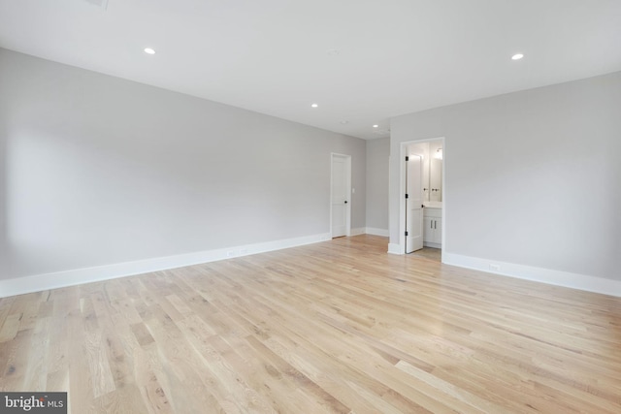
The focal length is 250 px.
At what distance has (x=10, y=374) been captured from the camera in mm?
1686

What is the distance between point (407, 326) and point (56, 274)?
4186mm

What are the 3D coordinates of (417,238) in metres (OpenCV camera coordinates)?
(2.35, 0.70, 5.55)

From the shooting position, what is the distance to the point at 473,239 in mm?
4234

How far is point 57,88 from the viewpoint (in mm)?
3158

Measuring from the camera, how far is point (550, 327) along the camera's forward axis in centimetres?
238

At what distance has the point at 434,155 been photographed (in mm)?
6430

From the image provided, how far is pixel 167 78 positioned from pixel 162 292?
289cm

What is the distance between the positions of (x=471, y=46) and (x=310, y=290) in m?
3.26

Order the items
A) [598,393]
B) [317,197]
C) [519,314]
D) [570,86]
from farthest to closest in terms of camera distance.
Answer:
[317,197], [570,86], [519,314], [598,393]

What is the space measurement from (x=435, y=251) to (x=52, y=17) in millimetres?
6504

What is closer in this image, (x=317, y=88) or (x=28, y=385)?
(x=28, y=385)

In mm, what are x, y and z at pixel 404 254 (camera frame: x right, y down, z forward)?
(1899, 964, 5141)

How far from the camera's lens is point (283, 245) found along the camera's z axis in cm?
557

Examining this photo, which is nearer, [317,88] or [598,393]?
[598,393]

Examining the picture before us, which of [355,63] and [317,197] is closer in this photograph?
[355,63]

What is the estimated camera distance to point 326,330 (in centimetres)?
230

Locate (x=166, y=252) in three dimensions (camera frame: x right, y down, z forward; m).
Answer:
(-2.27, 0.72, 4.00)

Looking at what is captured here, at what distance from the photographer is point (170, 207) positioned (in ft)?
13.2

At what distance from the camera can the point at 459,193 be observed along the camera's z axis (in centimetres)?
436

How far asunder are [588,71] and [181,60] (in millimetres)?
4980

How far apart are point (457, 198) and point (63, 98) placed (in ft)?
19.4

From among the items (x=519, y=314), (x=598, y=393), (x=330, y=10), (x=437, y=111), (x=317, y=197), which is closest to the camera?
(x=598, y=393)
